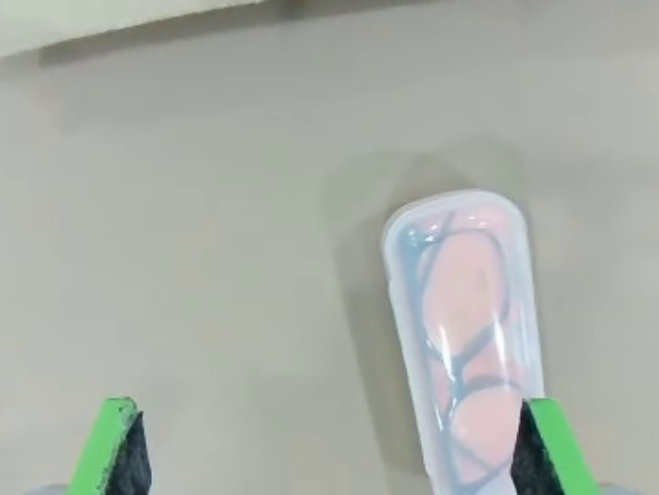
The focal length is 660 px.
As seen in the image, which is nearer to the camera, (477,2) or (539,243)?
(477,2)

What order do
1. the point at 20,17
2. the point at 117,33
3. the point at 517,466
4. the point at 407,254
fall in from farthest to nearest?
the point at 407,254, the point at 117,33, the point at 20,17, the point at 517,466

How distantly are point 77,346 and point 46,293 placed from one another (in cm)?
2.8

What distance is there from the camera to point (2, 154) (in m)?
0.255

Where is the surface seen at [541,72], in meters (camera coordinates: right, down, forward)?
(0.091, -0.077, 0.270)

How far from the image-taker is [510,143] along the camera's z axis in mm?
278

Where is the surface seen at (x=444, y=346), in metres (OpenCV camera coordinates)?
(0.053, 0.046, 0.299)

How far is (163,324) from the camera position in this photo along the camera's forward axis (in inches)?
11.19

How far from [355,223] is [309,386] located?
0.261ft

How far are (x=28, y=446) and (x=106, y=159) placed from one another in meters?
0.151

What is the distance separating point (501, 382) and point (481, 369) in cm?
1.3

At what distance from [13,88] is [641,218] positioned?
29.2 centimetres

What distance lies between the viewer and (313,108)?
0.868 feet

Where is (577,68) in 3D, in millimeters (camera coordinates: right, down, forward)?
(109, -80, 271)

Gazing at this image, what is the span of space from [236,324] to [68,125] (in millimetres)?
112

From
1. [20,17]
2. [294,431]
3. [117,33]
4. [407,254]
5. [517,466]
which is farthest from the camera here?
[294,431]

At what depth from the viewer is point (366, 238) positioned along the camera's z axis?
0.283 meters

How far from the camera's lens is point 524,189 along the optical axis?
286 mm

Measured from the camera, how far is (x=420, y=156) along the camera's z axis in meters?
0.275

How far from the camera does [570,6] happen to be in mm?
263

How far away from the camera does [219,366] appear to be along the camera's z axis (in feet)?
0.960

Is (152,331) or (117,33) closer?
(117,33)

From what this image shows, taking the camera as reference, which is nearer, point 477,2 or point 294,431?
point 477,2
